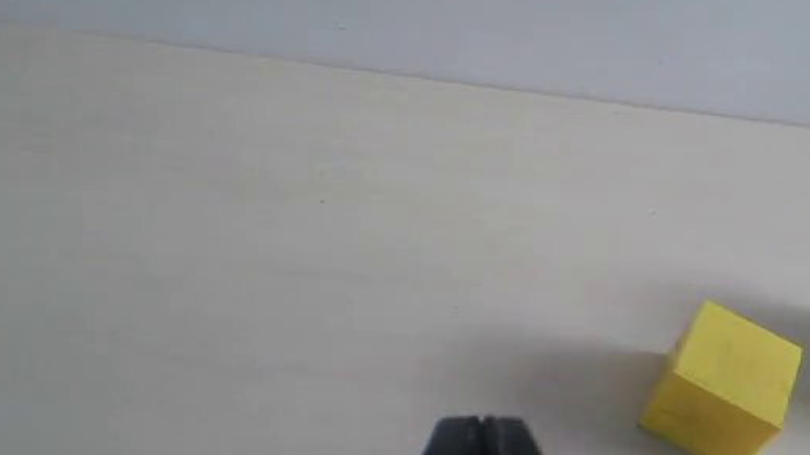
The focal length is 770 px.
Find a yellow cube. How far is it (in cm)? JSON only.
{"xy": [718, 402], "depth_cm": 40.9}
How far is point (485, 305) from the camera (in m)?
0.491
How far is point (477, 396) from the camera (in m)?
0.448
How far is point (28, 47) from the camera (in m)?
0.561
